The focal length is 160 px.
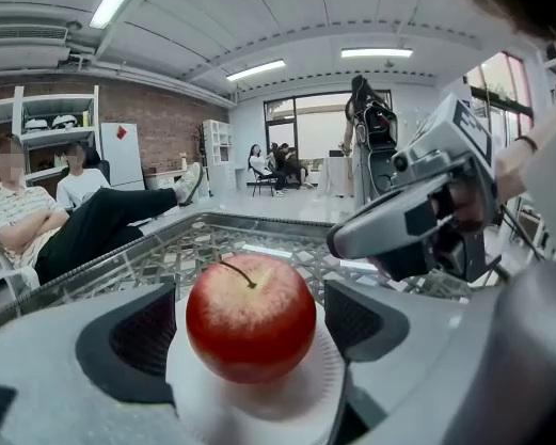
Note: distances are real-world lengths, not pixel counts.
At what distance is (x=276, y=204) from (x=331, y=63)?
3.33 metres

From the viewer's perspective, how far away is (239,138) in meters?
4.28

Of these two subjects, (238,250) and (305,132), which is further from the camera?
(305,132)

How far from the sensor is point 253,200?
3203 mm

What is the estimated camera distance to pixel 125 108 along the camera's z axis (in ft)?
5.00

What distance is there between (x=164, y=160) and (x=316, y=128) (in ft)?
12.80

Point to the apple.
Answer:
(251, 317)

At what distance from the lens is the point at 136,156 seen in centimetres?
156.6

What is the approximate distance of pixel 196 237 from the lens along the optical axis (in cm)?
29.6

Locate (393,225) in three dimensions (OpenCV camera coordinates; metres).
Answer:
(0.075, 0.003, 0.096)

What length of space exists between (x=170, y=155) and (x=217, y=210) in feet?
5.31

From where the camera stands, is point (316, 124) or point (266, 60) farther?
point (316, 124)

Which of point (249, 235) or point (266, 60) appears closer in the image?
point (249, 235)

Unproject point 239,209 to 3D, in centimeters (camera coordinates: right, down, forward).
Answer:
(-63.5, -20.9, 260.0)

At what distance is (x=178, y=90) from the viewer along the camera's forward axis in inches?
89.15

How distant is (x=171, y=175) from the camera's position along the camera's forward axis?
87.45 inches

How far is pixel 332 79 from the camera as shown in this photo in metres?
3.04

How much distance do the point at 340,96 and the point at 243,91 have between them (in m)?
2.70
